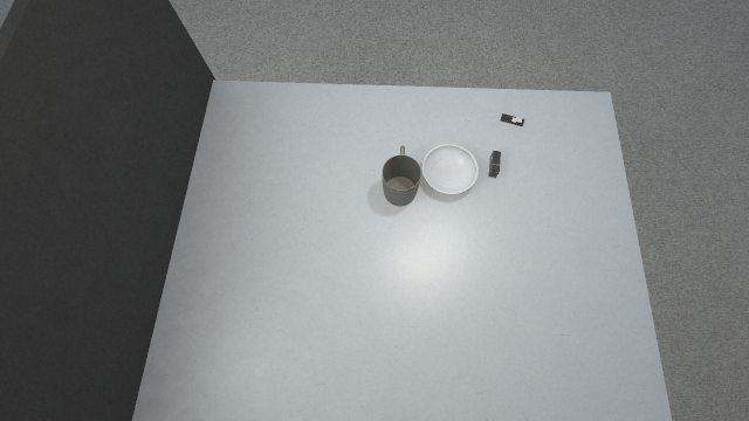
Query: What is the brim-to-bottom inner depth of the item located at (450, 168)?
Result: 27 mm
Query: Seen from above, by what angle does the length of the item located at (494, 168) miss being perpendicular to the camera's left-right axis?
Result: 13 degrees
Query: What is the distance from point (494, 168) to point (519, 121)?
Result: 160 mm
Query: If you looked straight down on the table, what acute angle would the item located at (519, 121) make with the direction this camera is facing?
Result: 68 degrees
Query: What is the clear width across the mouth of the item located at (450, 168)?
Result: 117 mm
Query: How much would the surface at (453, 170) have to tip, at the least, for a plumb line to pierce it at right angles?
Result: 0 degrees
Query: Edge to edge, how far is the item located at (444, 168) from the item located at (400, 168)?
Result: 17 mm
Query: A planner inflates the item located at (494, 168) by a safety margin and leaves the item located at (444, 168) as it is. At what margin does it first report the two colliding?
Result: 31 mm
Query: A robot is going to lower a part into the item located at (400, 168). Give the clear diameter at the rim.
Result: 80 mm
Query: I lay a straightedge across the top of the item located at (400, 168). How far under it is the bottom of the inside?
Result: 95 mm
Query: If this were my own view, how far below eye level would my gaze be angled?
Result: 69 degrees
